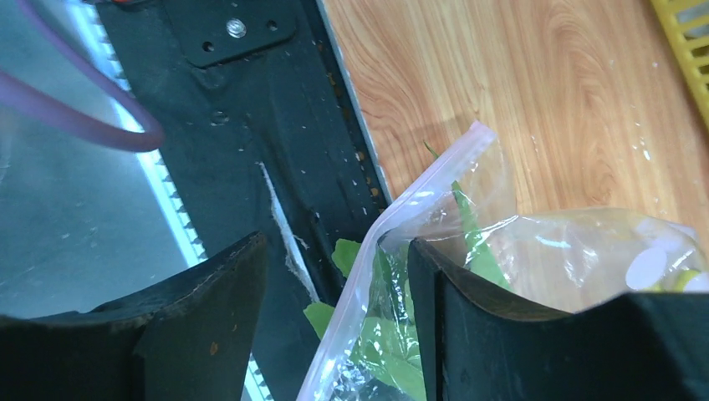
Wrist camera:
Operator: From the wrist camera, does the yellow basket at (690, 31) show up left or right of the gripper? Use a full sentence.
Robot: The side of the gripper that the yellow basket is on is the right.
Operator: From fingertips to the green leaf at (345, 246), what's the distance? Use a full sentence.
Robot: The green leaf at (345, 246) lies roughly 9.0cm from the fingertips.
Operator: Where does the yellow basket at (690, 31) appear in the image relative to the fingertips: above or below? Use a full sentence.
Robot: In the image, the yellow basket at (690, 31) is above the fingertips.
